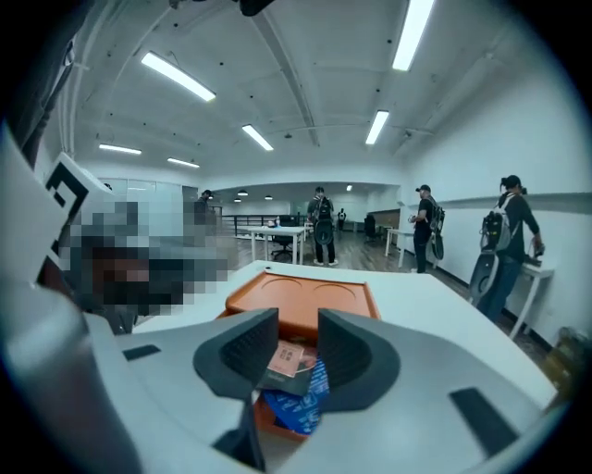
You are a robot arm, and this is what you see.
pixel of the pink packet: (289, 358)
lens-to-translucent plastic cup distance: translucent plastic cup not visible
